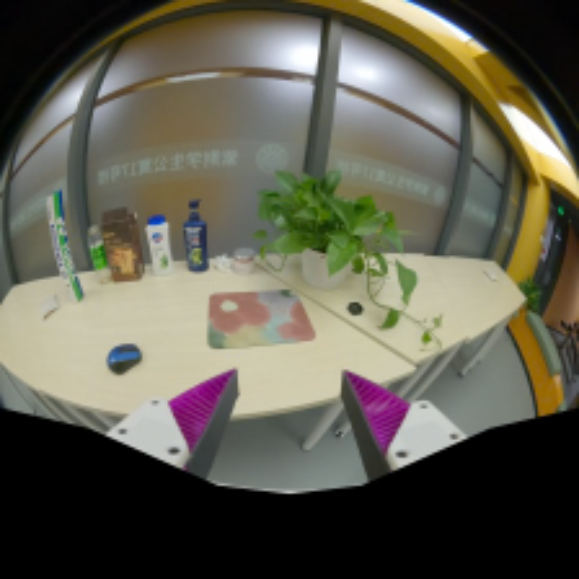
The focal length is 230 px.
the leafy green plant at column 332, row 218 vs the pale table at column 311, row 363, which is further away The leafy green plant
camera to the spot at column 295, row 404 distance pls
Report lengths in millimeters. 383 millimeters
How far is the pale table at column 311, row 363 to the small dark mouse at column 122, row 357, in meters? 0.415 meters
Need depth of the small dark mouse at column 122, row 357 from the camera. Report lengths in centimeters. 36.1 centimeters
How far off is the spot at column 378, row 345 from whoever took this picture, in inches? 20.9 inches
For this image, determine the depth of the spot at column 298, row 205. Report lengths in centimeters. 56.3 centimeters
